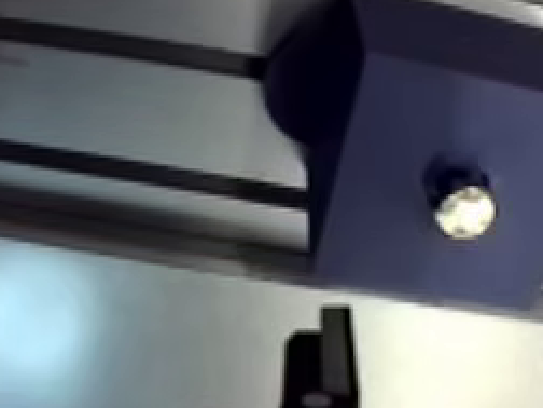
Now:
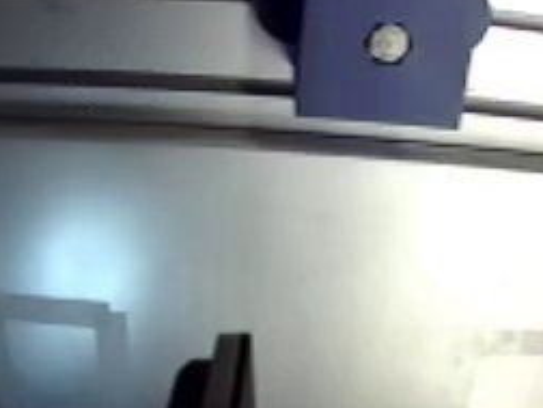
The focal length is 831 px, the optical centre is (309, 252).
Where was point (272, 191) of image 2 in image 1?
[264, 327]
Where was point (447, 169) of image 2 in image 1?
[490, 321]
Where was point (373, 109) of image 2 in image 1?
[425, 279]
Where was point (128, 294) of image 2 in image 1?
out of view
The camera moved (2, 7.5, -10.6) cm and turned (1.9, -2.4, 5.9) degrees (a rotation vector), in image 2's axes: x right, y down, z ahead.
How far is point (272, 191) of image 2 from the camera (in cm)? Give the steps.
Match in image 1: (264, 327)
Lens distortion: small
Without the rotation = (264, 327) rotated by (-1.9, 2.4, -5.9) degrees = (308, 357)
Disparity in y = 357 - 191 = 166 px
Pixels from centre = 357 - 252 = 105 px
Depth = (focal length * move down - pixels from centre * move ahead) / disparity = (831 * 7.5 - 105 * (-10.6)) / 166 = (6232.5 - (-1113)) / 166 = 7345.5 / 166 = 44.2 cm
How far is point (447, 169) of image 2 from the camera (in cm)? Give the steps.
Match in image 1: (490, 321)
Lens distortion: small
Without the rotation = (490, 321) rotated by (-1.9, 2.4, -5.9) degrees = (535, 329)
Disparity in y = 329 - 169 = 160 px
Pixels from centre = 329 - 252 = 77 px
Depth = (focal length * move down - pixels from centre * move ahead) / disparity = (831 * 7.5 - 77 * (-10.6)) / 160 = (6232.5 - (-816.2)) / 160 = 7048.7 / 160 = 44.1 cm
